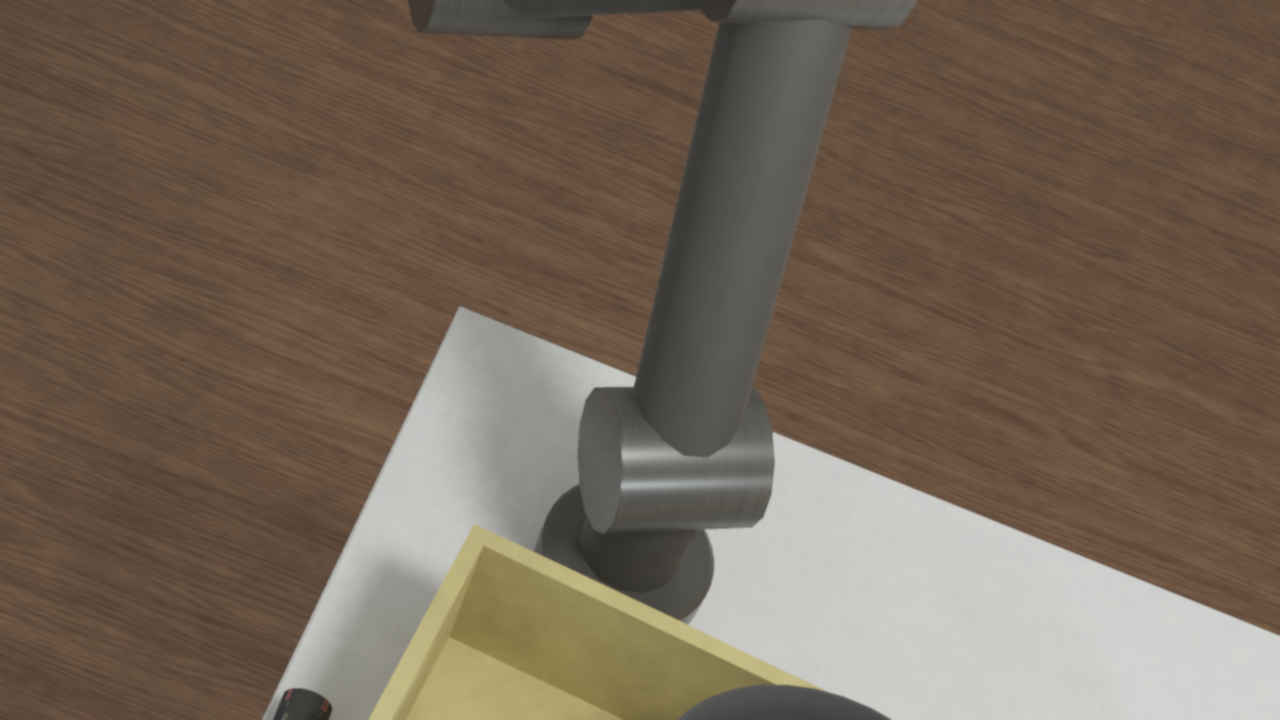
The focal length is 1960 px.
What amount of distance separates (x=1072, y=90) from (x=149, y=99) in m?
1.500

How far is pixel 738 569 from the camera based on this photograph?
1412mm

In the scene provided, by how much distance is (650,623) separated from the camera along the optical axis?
4.009 feet

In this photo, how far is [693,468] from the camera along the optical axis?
1226mm

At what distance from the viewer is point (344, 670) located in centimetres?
128.2

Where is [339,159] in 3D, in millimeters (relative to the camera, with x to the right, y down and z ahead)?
(-420, -280, 2740)

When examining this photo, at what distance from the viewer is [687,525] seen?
1.255 m

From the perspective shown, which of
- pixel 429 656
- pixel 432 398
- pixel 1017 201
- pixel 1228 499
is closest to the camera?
pixel 429 656

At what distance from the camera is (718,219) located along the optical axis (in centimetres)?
112.9

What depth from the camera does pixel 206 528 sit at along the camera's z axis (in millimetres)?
2332

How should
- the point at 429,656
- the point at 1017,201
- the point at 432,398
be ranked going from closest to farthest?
the point at 429,656, the point at 432,398, the point at 1017,201

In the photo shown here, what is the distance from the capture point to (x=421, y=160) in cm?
277.9

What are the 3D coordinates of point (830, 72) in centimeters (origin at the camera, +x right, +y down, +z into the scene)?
(10.5, -15.9, 108.5)

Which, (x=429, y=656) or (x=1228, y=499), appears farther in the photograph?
(x=1228, y=499)

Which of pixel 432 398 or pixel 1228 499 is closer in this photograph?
pixel 432 398

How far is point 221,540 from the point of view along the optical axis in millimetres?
2327

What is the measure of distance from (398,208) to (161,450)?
52.3cm

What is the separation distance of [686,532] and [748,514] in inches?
2.01

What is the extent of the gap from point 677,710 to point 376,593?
21.9 centimetres

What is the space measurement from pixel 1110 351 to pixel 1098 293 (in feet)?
0.367

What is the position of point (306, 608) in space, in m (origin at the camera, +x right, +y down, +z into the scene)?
(-0.391, 0.292, 2.302)

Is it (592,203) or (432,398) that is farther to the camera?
(592,203)

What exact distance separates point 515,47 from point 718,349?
6.119ft
